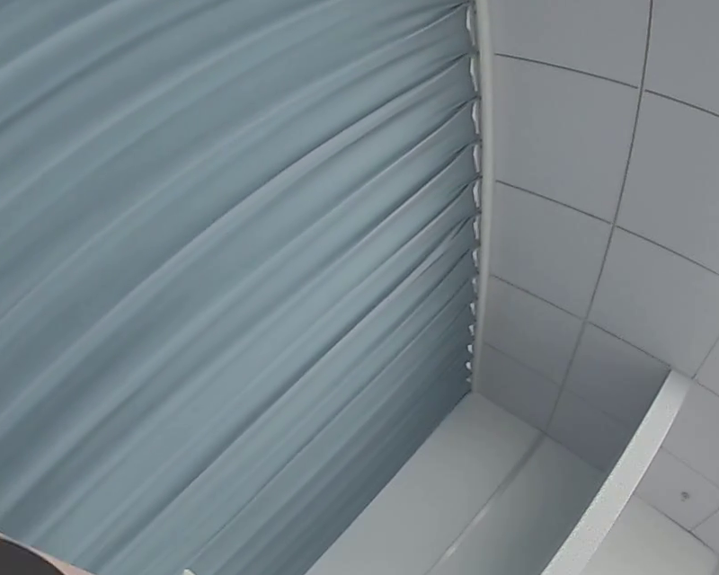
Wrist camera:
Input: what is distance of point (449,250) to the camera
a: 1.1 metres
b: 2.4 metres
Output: b
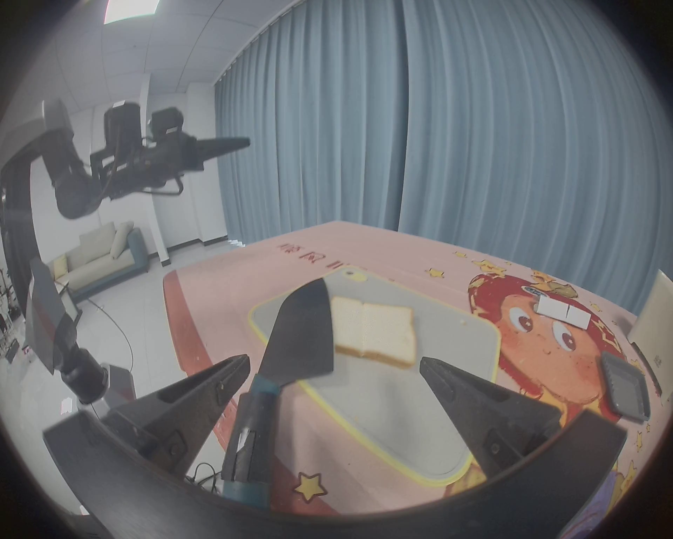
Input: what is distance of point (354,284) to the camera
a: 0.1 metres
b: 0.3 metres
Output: b
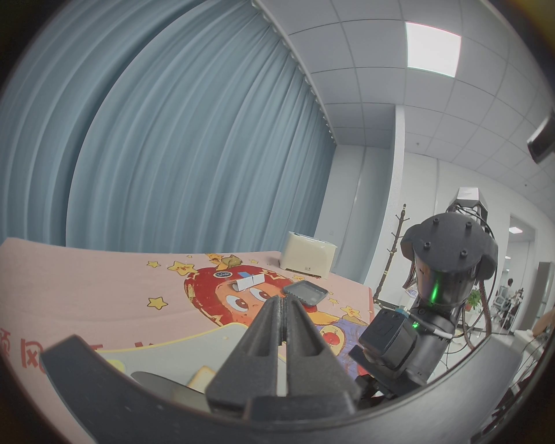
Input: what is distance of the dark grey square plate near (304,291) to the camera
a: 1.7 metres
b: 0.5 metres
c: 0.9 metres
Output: b
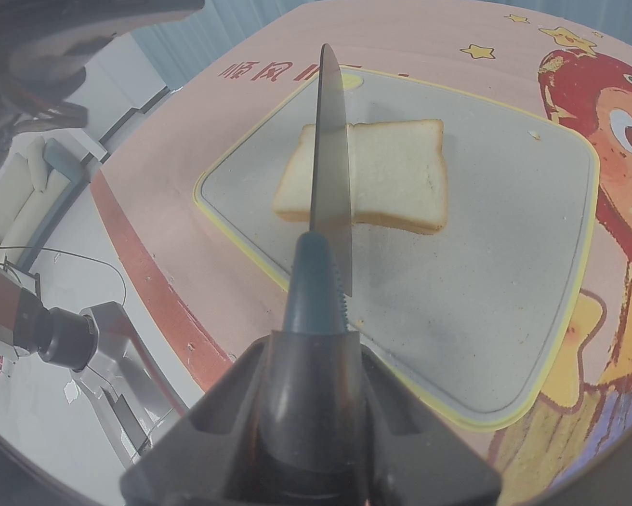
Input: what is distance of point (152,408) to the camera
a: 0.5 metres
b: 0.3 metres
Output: b
